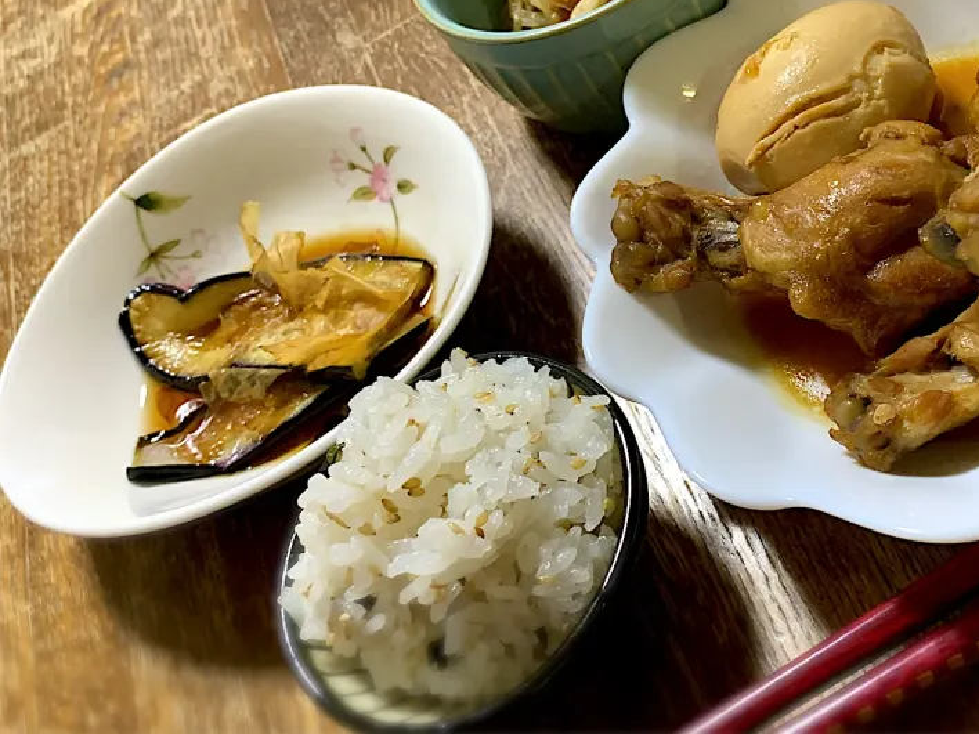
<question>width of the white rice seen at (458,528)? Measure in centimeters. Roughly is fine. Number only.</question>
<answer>7</answer>
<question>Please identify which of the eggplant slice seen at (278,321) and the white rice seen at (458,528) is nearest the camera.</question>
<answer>white rice</answer>
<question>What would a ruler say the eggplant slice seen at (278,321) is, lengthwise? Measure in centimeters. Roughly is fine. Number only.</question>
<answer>9</answer>
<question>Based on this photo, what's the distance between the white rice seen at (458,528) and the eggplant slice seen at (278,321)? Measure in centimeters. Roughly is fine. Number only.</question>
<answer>13</answer>
